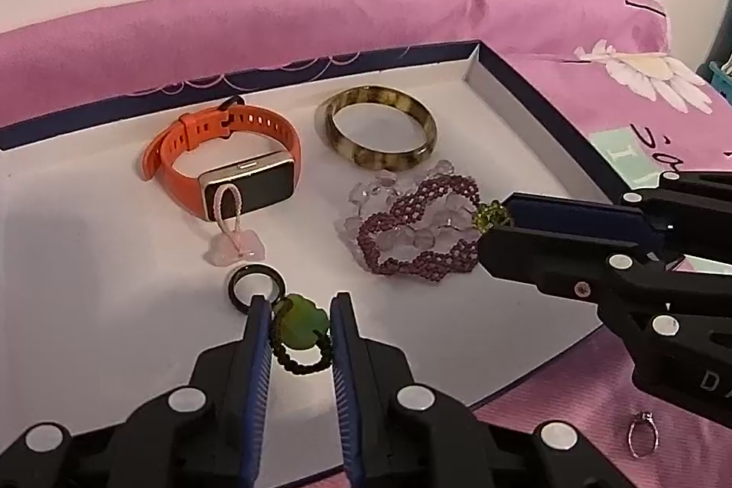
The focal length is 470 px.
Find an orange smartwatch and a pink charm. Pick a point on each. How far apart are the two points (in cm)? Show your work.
Orange smartwatch: pixel (265, 181), depth ≈ 19.9 cm
Pink charm: pixel (235, 243), depth ≈ 18.9 cm
Offset across the image ≈ 2.8 cm
Depth offset = 19.9 - 18.9 = 1.0 cm
Straight-line distance = √(offset across the image² + depth offset²) = √(2.8² + 1.0²) = 3.0 cm
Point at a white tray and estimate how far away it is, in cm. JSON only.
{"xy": [91, 302], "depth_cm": 17.2}
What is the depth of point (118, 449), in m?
0.064
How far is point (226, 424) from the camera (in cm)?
7.5
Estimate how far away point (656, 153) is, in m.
0.263
